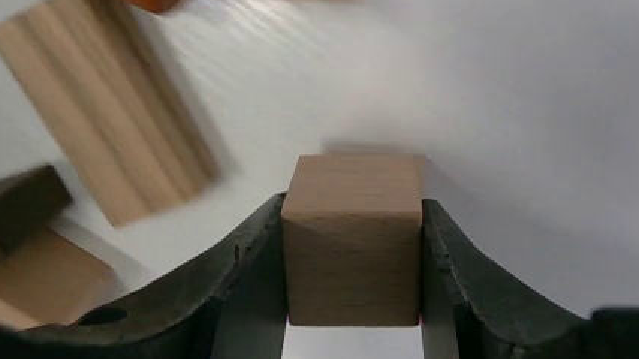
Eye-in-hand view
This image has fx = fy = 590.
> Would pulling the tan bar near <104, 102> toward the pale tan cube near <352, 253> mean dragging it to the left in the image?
No
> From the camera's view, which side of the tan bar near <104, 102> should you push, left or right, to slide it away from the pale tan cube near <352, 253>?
Right
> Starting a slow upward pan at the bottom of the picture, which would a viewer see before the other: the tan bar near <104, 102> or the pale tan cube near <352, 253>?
The pale tan cube
